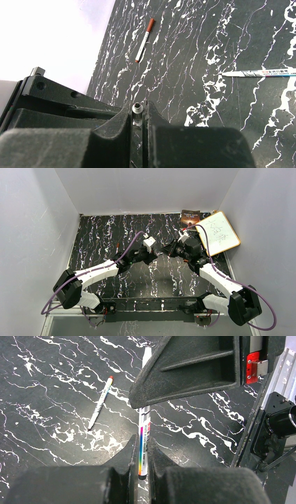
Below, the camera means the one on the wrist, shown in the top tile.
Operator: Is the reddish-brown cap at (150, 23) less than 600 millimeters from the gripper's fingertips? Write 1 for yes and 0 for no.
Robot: 1
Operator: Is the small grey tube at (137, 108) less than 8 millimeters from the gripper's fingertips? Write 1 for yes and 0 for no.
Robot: 0
